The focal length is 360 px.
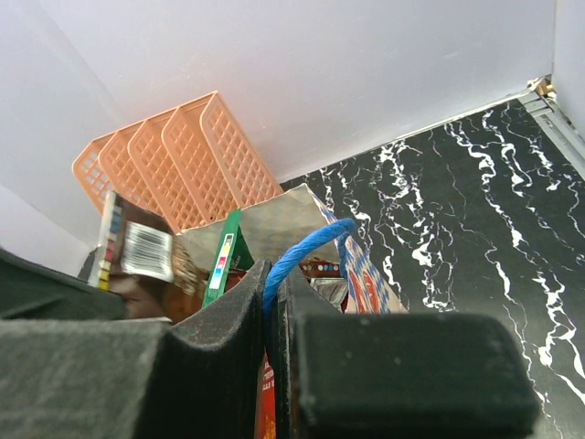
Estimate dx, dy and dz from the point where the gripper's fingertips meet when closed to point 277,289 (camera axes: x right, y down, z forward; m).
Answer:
(0.003, 0.004, -0.038)

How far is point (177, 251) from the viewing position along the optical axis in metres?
0.287

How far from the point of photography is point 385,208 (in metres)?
0.623

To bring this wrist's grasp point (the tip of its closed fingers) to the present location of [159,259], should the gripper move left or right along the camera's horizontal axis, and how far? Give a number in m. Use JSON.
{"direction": "left", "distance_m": 0.091}

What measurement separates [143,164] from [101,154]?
89 millimetres

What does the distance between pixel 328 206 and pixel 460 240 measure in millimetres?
251

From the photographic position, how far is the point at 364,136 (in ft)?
2.461

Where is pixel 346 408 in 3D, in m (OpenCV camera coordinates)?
(0.005, 0.016, 0.032)

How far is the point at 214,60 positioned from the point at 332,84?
222 millimetres

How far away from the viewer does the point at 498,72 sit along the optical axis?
652mm

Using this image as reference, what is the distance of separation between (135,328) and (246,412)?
59mm

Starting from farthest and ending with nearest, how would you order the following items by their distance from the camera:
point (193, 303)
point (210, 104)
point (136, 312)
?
point (210, 104) > point (193, 303) > point (136, 312)

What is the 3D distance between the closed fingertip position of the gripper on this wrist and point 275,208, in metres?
0.145

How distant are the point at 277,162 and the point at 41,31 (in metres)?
0.490

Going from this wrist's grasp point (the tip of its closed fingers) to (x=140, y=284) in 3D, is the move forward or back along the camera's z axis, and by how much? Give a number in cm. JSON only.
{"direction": "forward", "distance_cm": 9.3}

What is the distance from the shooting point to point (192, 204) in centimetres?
71.0

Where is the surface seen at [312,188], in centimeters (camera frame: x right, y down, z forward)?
(3.9, -7.1, 74.9)

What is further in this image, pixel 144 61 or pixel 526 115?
pixel 144 61

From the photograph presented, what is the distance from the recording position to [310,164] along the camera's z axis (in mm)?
793

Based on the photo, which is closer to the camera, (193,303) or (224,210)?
(193,303)

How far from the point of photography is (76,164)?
675 mm

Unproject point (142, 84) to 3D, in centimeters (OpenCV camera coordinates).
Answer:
(-29.3, -26.8, 69.2)

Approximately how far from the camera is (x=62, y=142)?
2.585 ft

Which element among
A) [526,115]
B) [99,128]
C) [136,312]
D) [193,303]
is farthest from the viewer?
[99,128]

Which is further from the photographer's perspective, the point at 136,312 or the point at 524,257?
the point at 524,257

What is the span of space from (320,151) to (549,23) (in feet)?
1.474

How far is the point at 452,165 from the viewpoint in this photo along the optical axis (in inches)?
24.36
